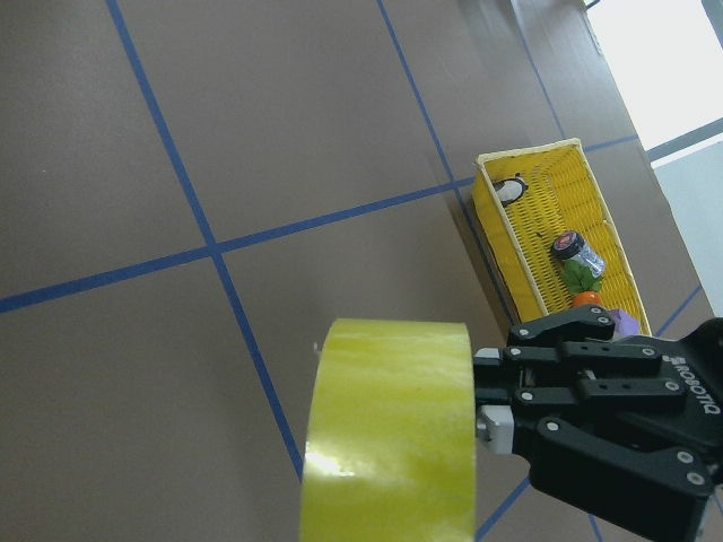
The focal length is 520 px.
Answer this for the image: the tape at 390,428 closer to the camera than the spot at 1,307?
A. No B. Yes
B
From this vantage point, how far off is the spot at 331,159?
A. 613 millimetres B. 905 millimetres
A
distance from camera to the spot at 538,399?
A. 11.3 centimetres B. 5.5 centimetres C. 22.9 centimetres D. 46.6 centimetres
C
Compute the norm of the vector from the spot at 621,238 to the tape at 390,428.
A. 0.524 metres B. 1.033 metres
B
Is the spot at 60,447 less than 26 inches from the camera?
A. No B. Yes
B
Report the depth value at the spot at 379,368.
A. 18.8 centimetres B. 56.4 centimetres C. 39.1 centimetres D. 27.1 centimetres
A
